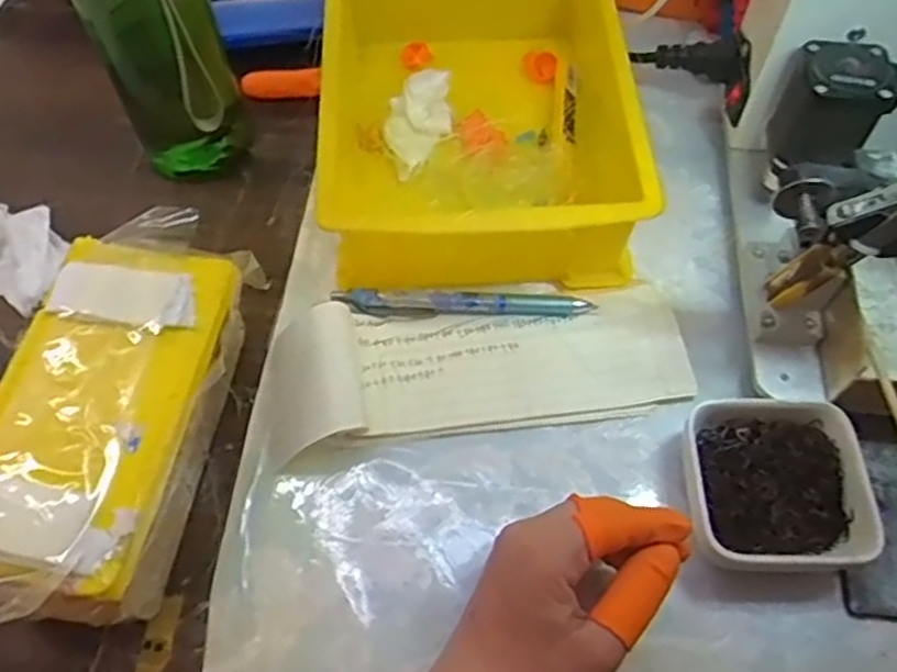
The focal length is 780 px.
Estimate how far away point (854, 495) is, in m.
0.361
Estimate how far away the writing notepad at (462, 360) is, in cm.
41.8
